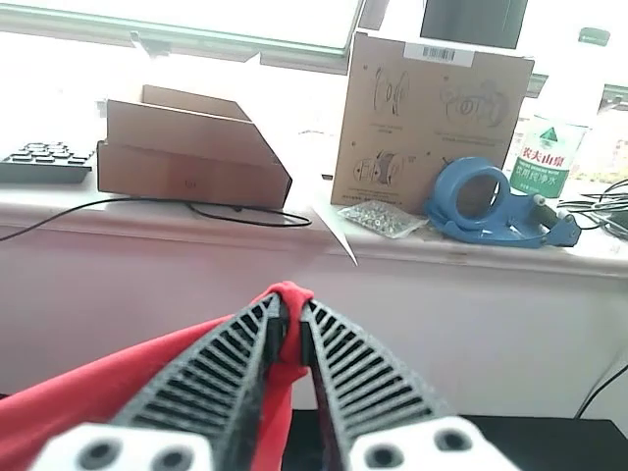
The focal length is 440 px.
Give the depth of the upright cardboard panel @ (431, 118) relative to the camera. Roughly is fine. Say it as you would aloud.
eighteen inches
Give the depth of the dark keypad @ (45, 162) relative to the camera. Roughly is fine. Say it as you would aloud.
seventeen inches
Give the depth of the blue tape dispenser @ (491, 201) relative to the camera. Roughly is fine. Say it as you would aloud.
twenty inches
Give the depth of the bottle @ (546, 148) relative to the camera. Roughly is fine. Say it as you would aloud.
twenty inches
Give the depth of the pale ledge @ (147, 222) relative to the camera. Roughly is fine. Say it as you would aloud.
sixteen inches
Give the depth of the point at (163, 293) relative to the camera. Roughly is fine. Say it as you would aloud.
eighteen inches
